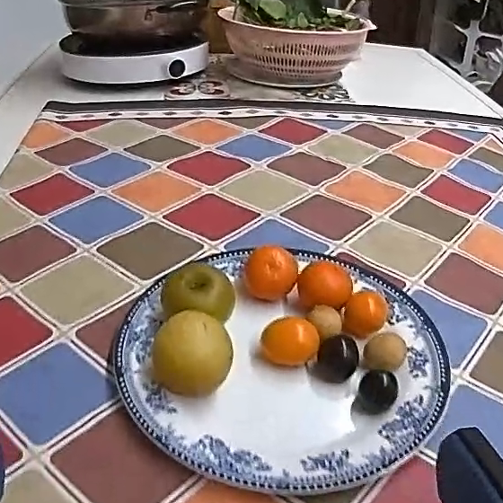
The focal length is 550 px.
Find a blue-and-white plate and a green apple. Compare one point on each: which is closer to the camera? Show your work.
Blue-and-white plate: pixel (278, 428), depth ≈ 31.5 cm
Green apple: pixel (198, 286), depth ≈ 35.6 cm
Depths: 31.5 < 35.6
Answer: blue-and-white plate
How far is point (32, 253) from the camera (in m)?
0.46
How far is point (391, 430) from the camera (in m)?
0.30
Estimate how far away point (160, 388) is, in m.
0.33
